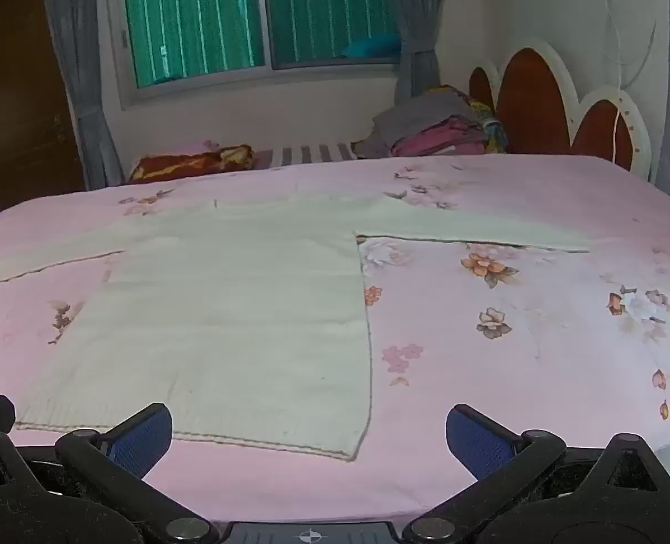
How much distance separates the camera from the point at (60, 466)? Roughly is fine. 7 cm
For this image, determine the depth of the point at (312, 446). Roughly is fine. 30 cm
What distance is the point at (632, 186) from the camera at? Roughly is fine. 79 cm
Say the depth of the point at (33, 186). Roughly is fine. 214 cm
